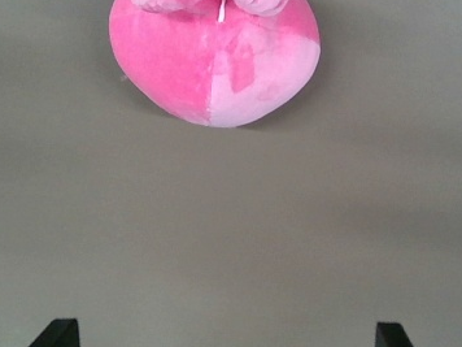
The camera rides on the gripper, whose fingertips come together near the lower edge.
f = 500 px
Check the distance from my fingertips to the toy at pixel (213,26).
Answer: Around 263 mm.
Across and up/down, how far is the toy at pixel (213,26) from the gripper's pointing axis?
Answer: Left 27 mm, then up 127 mm.
